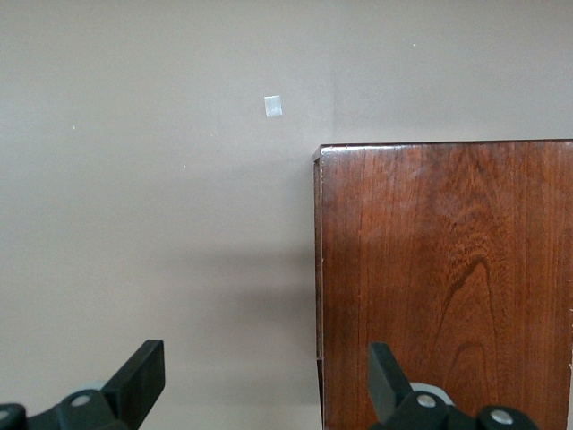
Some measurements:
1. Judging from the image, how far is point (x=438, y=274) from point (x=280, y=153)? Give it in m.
I get 0.295 meters.
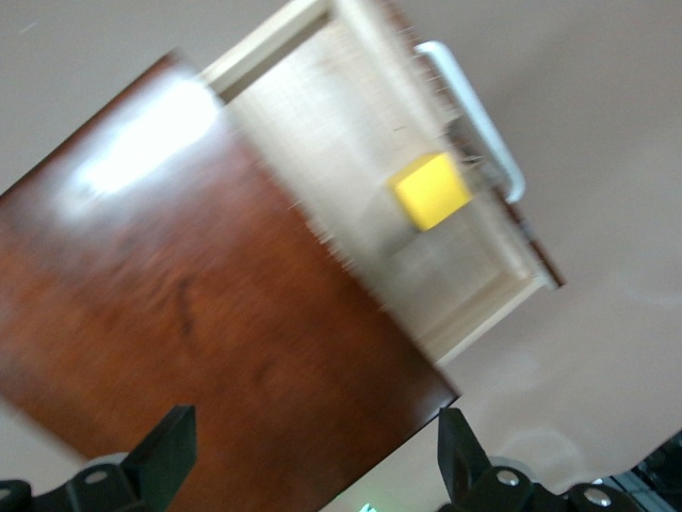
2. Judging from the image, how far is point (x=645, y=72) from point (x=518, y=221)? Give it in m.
I get 0.351 meters.
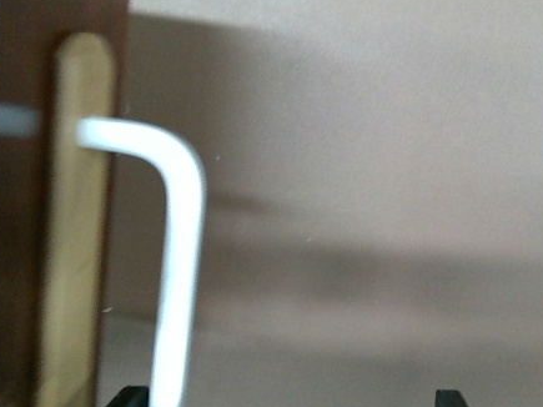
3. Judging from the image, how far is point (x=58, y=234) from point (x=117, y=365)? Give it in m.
I get 0.177 meters.
